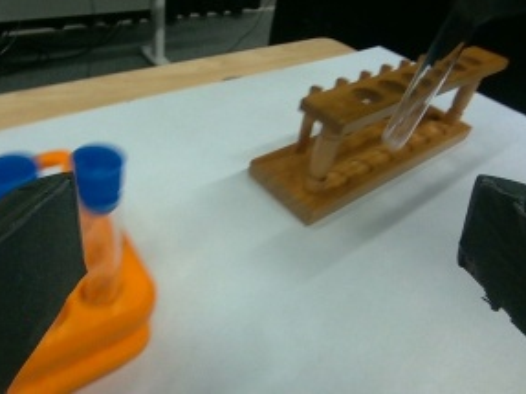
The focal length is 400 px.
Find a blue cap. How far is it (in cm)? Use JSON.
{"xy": [99, 160], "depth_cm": 12.5}
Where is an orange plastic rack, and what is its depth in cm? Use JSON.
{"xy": [96, 338], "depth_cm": 15.9}
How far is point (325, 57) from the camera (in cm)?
58.9
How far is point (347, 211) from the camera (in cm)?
30.1
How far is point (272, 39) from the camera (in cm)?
158.0
